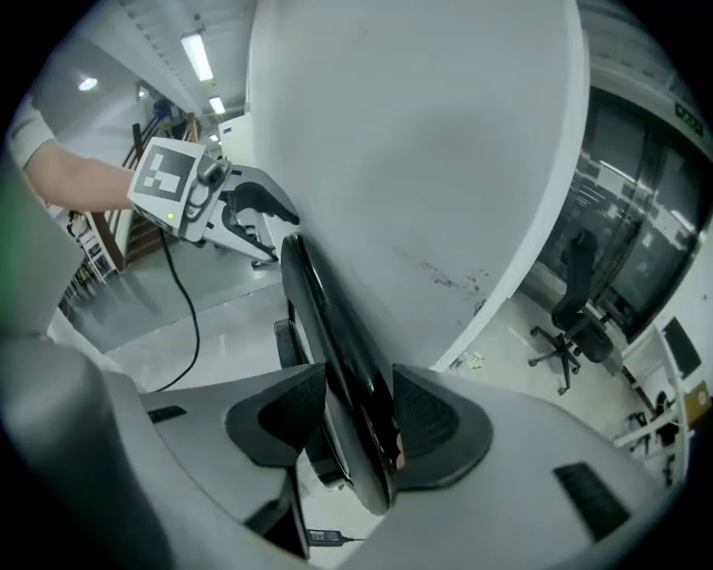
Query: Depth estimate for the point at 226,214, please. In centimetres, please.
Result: about 15.8 cm
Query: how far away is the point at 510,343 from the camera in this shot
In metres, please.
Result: about 1.047 m
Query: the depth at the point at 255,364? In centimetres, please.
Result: about 96.4 cm
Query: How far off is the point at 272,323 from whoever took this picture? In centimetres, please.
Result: about 121.9 cm
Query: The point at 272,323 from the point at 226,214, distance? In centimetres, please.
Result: about 125.6 cm
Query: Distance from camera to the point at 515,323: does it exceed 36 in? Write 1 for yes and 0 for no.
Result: 1
